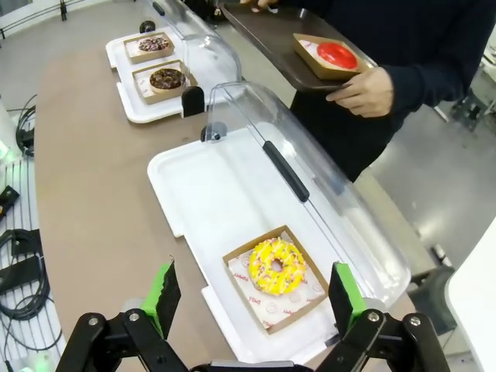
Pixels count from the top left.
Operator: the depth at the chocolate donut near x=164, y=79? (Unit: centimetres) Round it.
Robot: 66 cm.
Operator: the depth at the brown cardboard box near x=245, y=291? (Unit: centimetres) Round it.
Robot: Close to 43 cm.
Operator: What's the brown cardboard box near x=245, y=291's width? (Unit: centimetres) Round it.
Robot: Approximately 13 cm.
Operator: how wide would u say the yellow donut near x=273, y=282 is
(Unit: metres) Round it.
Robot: roughly 0.09 m
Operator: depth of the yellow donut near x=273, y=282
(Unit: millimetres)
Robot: It's about 425 mm away.
